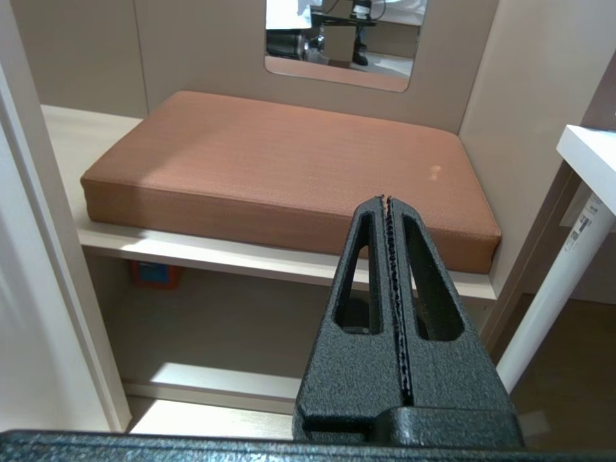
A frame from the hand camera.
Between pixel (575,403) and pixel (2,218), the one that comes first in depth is pixel (2,218).
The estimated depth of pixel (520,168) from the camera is 0.630 m.
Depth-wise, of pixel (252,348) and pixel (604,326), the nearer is pixel (252,348).
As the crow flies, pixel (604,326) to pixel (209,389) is 1.105 m.
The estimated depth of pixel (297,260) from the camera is 0.691 m.
